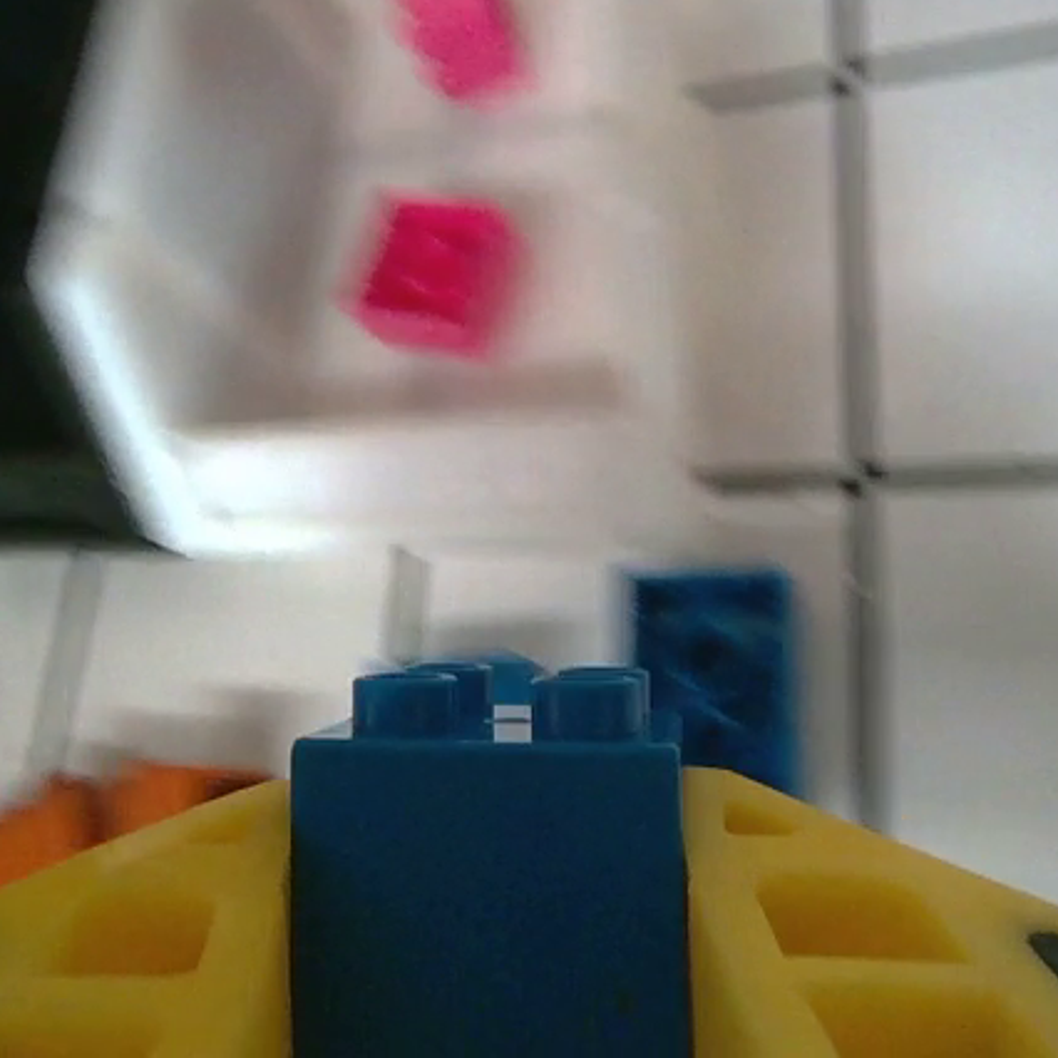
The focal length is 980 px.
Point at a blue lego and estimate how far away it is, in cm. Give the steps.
Position in the image: (492, 845)
Edges: (289, 858), (684, 858)
Size in pixels = 684 - 289 = 395 px
True size ≈ 2.9 cm
Distance = focal length * true size / size in pixels = 980 * 2.9 / 395 = 7.2 cm
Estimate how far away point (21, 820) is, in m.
0.211
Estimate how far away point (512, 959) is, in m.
0.064
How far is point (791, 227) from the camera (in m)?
0.222
